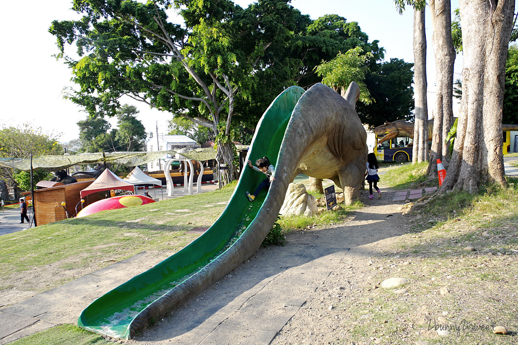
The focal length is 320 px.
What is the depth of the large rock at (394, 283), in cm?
381.2
